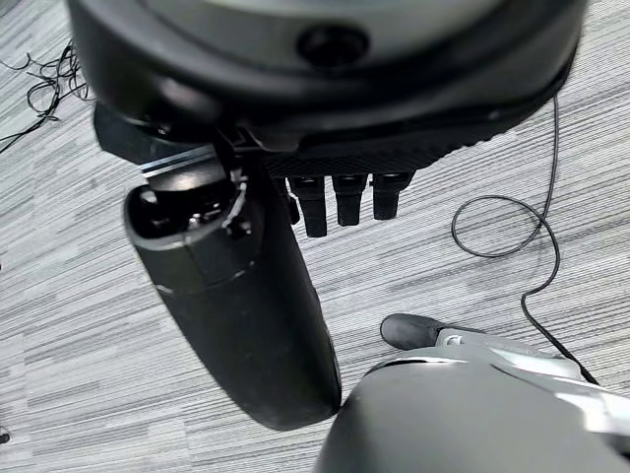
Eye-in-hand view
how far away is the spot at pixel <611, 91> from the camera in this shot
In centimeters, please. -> ~54.9cm
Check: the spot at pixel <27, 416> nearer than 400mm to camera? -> No
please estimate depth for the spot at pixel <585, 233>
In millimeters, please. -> ~536mm
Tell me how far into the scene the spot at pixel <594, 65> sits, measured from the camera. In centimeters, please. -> ~56.3cm
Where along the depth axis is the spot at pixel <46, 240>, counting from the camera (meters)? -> ~0.960m
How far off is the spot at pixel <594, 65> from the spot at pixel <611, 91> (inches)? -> ~2.4in
